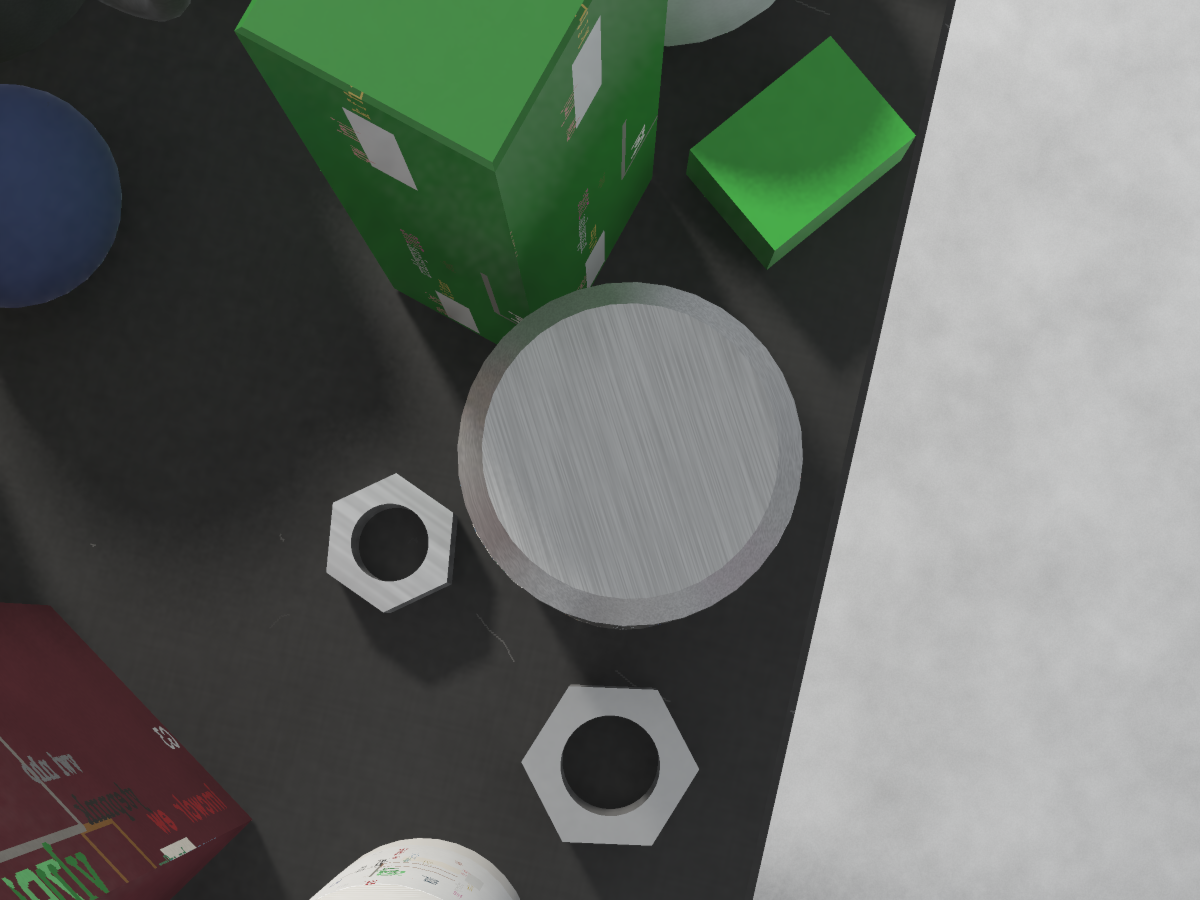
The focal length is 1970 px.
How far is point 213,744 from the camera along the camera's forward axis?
0.428 m

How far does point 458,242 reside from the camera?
322mm

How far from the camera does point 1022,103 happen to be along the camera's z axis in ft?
3.523

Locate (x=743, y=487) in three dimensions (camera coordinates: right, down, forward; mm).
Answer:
(22, 6, 298)

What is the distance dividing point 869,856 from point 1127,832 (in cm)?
13.6

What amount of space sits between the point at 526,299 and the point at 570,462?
54 mm

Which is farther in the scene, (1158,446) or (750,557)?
(1158,446)

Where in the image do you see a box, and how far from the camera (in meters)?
[473, 135], 0.249 meters

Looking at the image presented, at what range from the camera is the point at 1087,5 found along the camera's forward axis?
42.47 inches

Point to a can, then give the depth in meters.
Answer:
(630,454), 0.298 meters

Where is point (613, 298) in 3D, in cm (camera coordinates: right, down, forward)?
(0.2, -2.3, 30.2)

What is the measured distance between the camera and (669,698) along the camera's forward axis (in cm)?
42.8

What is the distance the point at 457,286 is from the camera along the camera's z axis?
376 millimetres

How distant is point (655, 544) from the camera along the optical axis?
297 mm

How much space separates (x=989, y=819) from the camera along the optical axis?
1037 mm

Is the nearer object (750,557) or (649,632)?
(750,557)

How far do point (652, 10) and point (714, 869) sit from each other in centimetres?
19.9

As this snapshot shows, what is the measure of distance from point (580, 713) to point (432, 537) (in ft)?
0.159

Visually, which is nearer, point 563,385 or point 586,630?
point 563,385
